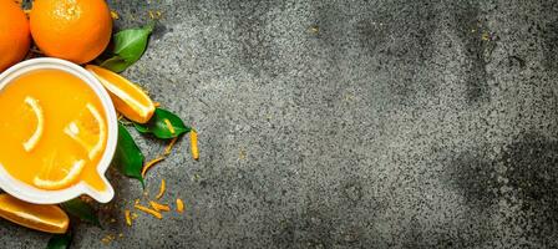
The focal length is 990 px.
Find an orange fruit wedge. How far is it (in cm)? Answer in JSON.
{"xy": [125, 95], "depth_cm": 91.0}
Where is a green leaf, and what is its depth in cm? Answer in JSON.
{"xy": [128, 156], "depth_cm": 93.8}
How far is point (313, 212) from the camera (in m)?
0.963
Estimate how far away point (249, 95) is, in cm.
96.6
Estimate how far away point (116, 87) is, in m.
0.912
